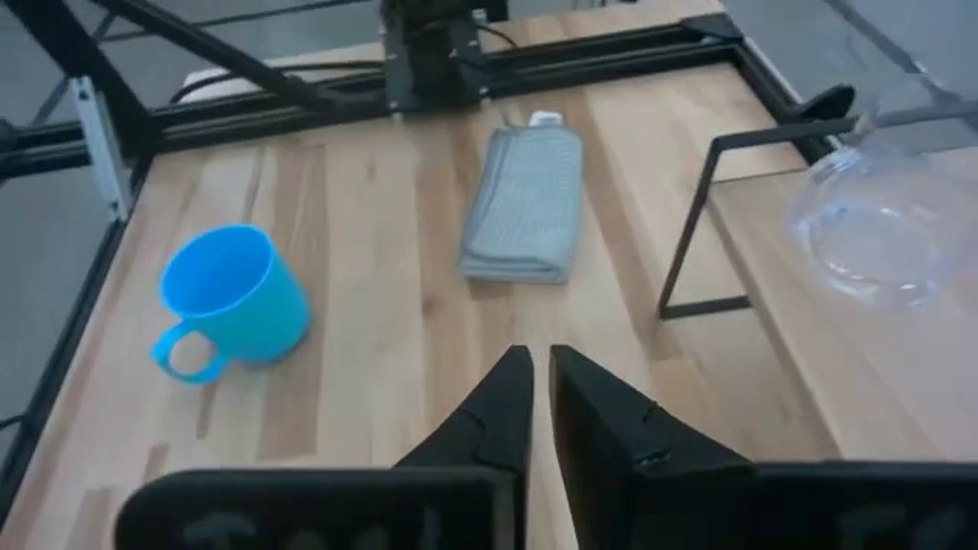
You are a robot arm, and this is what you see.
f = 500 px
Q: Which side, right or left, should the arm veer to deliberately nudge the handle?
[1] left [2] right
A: [1]
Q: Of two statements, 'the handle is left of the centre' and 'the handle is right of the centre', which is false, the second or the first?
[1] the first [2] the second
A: [2]
